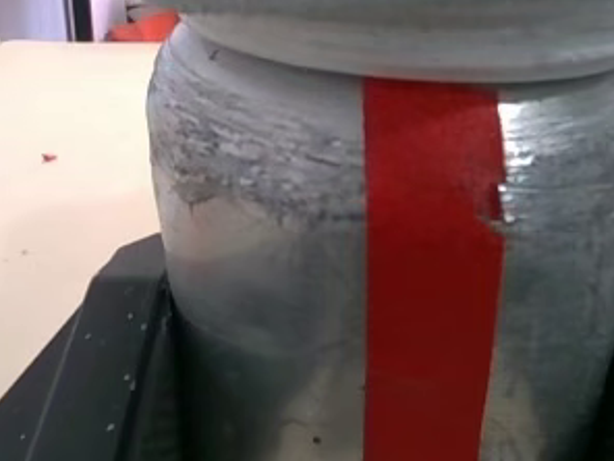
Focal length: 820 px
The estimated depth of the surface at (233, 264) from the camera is 0.06 m.
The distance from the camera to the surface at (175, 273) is 0.07 m.
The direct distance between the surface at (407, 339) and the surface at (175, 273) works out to 0.02 m.
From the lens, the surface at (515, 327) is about 0.06 m away.
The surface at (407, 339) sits 0.06 m from the camera.
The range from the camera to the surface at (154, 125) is 0.07 m.
